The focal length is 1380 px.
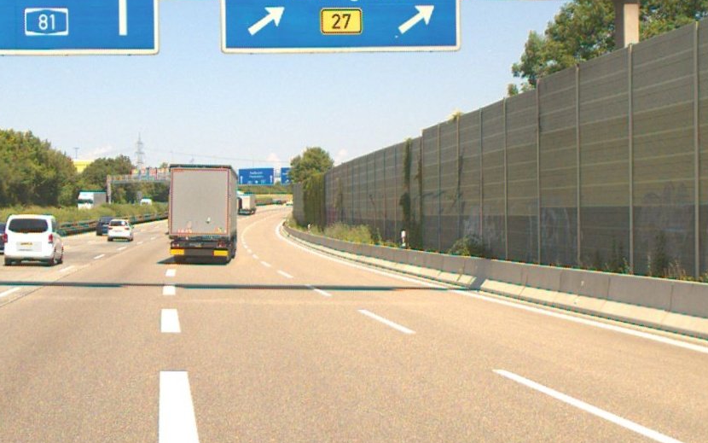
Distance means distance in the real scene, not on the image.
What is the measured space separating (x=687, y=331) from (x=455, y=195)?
2935 centimetres

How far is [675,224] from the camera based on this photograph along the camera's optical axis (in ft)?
97.9

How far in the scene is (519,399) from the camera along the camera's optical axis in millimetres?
13076

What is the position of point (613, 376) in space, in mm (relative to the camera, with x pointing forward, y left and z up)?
(15385, -2856, -1636)

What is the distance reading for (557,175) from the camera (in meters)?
38.5

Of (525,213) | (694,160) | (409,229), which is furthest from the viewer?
(409,229)

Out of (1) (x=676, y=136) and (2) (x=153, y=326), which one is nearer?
(2) (x=153, y=326)

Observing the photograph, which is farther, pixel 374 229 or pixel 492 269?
pixel 374 229

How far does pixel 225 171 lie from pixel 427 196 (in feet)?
29.7

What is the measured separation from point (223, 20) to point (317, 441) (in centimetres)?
2493

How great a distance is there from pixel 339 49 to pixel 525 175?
9.65m

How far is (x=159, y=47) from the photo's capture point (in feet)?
111

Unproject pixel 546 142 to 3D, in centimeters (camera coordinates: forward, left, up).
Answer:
(3965, -547, 216)

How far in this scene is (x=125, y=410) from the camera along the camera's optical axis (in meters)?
11.6

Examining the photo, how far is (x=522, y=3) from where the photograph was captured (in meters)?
36.0

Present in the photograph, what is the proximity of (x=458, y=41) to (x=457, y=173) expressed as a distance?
1778 cm

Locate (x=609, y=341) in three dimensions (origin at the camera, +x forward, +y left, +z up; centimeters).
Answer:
(2022, -369, -167)

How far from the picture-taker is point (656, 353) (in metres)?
18.6

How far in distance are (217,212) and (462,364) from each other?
4028cm

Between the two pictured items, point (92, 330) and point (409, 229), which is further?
point (409, 229)

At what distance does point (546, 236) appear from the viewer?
39.8 metres

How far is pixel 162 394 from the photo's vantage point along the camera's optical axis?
12.8 metres

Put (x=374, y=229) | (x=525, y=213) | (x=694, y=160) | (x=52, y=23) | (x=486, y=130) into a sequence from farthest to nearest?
(x=374, y=229) > (x=486, y=130) > (x=525, y=213) > (x=52, y=23) > (x=694, y=160)
